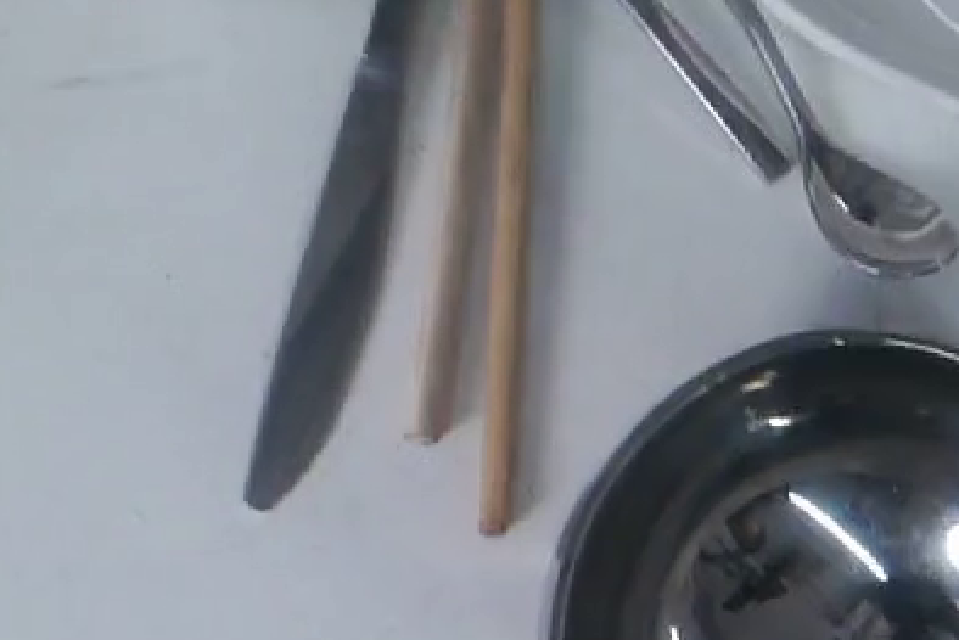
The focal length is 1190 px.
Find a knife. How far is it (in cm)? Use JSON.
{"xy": [337, 276], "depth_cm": 26.8}
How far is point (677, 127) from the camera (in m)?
0.296
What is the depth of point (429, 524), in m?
0.261
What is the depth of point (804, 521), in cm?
24.6
